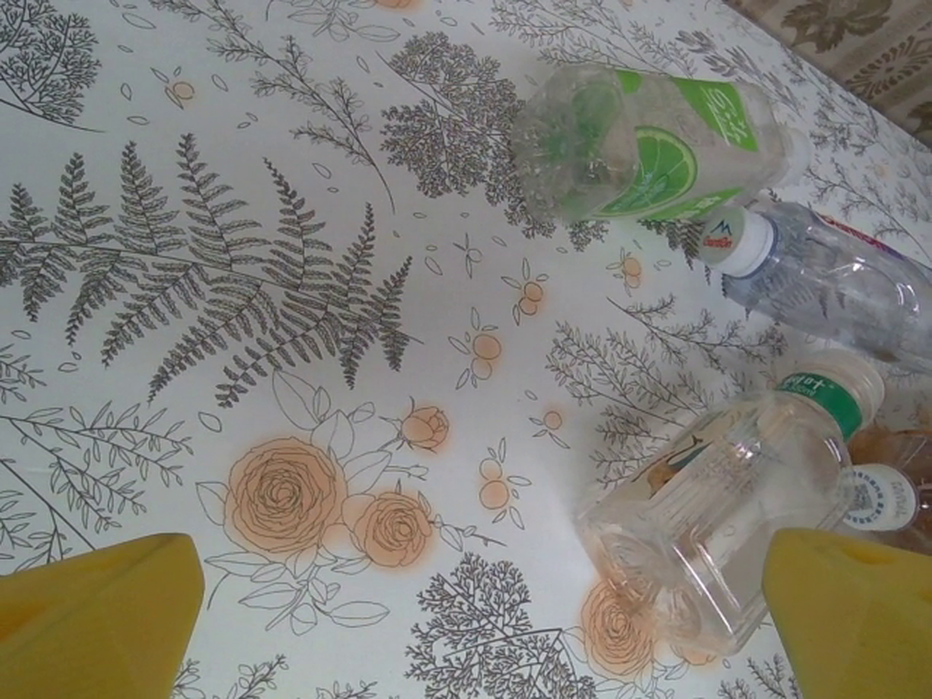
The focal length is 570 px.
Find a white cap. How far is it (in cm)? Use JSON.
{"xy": [736, 241], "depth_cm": 26.8}
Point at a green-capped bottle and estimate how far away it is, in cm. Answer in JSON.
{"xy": [609, 141], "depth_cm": 22.3}
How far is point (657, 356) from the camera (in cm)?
27.8
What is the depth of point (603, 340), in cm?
26.8
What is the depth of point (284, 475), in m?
0.199
